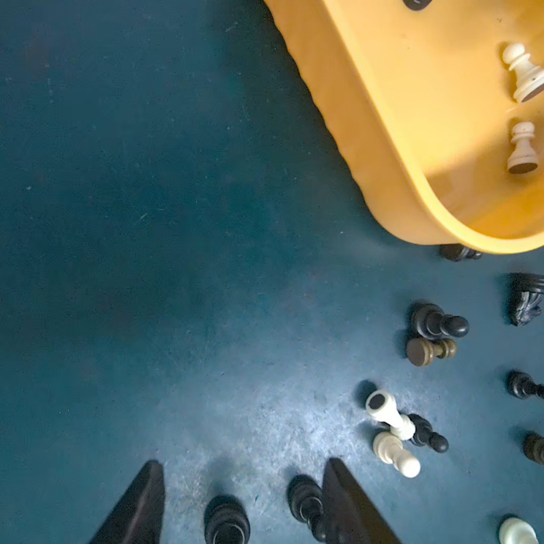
Q: Quick check: the dark pawn at (540, 450) or the black pawn at (433, 323), which is closer to the claw?
A: The black pawn
